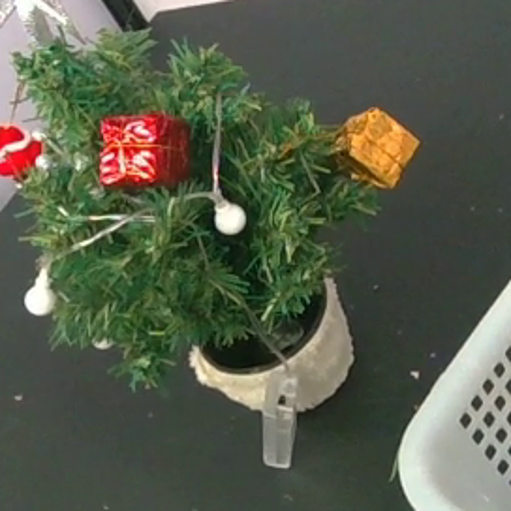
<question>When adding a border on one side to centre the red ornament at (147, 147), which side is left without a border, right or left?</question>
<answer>Right</answer>
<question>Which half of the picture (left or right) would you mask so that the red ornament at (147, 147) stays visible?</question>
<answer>Right</answer>
